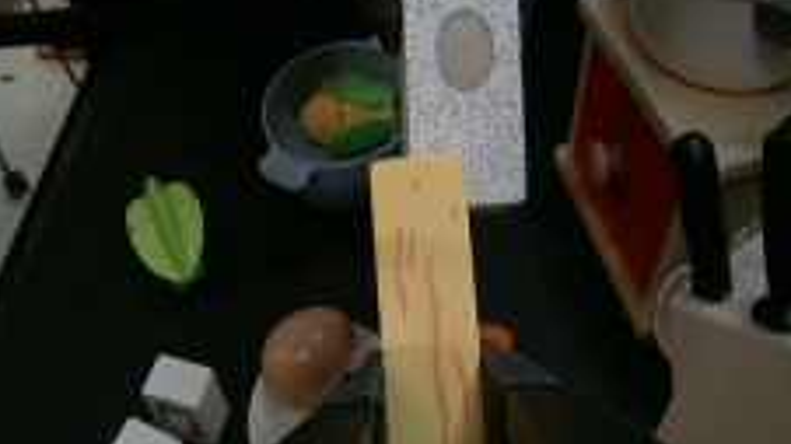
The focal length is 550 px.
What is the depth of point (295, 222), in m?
0.44
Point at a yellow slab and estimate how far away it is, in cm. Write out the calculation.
Pixel: (421, 204)
Opposite edges: (384, 352), (479, 345)
Span in pixels = sqrt((479 - 384)^2 + (352 - 345)^2) = 95 px
Real span: about 2.2 cm
Distance = focal length * real span / span in pixels = 550 * 2.2 / 95 = 12.7 cm
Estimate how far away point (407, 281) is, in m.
0.13
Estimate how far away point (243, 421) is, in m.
0.35
